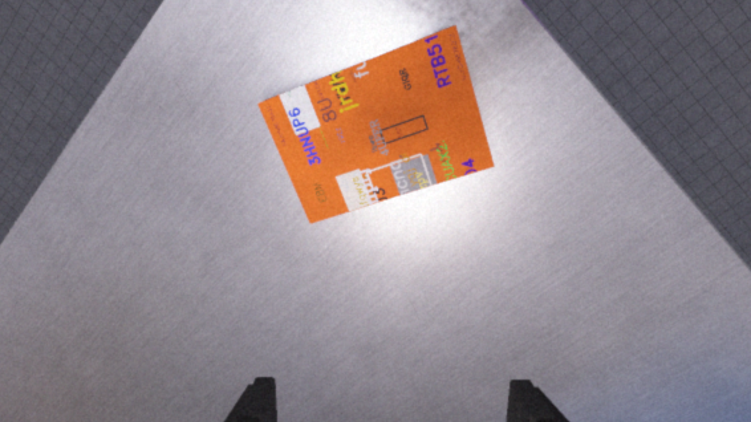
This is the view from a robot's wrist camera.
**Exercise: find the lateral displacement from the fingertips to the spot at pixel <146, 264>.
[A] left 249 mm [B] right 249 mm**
[A] left 249 mm

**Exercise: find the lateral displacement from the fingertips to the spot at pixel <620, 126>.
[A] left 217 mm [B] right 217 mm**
[B] right 217 mm

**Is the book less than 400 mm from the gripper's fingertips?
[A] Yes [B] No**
[A] Yes

